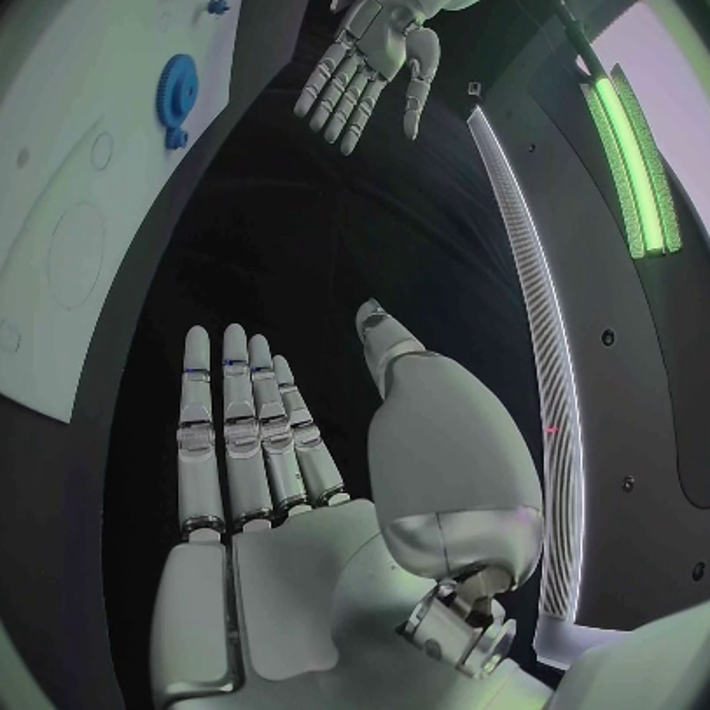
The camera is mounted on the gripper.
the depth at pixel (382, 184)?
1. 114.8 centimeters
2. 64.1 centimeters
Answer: 1
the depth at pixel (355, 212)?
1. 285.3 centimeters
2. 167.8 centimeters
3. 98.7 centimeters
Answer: 3
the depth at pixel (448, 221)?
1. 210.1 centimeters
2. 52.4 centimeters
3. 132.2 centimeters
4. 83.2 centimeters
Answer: 3
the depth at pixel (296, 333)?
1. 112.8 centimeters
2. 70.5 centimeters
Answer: 2
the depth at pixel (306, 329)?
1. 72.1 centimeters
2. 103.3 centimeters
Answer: 1
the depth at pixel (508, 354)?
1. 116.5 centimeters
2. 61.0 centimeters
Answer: 1
